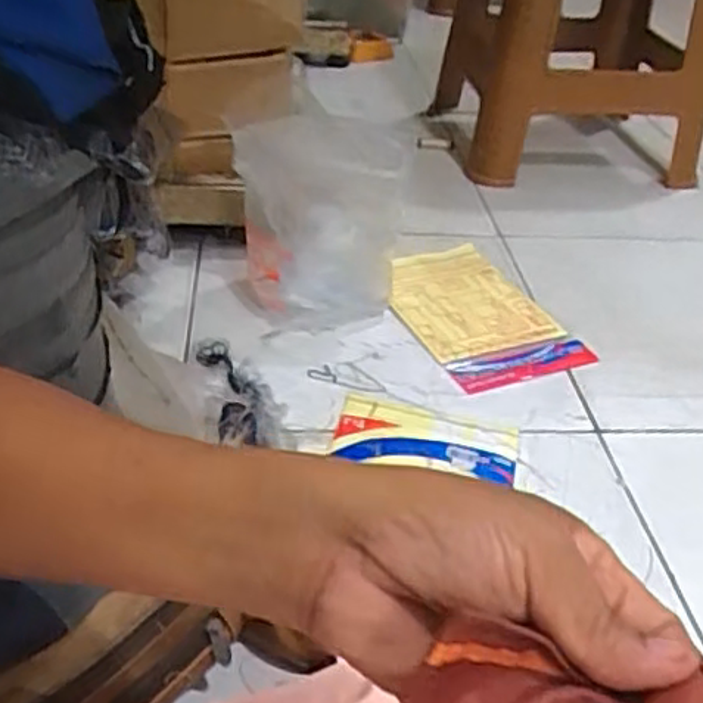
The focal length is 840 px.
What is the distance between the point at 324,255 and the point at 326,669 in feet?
1.473

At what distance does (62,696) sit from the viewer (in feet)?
1.524

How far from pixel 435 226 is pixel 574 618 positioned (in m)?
0.929

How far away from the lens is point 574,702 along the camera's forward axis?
0.254 metres

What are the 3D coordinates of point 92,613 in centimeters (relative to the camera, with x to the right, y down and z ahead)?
(-14.3, 14.5, 46.0)

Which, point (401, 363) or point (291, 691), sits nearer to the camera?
point (291, 691)

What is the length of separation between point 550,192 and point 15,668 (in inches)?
36.57

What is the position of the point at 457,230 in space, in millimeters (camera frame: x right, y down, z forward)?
(142, -163, 1131)

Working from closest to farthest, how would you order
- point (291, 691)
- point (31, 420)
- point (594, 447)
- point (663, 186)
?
point (31, 420) < point (291, 691) < point (594, 447) < point (663, 186)

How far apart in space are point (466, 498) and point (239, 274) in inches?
29.89

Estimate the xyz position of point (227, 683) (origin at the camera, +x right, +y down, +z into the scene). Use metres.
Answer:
(-0.085, 0.226, 0.575)

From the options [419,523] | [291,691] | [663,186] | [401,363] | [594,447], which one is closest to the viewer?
[419,523]

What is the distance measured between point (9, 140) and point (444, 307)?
54.0cm

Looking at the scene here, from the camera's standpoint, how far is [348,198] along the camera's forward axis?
85.3 cm

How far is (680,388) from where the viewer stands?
83.3cm

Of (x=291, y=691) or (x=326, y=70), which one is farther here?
(x=326, y=70)

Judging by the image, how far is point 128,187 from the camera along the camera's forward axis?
28.26 inches

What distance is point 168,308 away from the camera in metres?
0.923

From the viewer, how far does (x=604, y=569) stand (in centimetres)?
27.3

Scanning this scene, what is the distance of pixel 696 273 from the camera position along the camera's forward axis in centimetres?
98.0

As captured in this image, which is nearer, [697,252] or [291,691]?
[291,691]

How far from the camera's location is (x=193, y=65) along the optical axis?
914 millimetres

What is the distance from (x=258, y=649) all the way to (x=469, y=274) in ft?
1.850
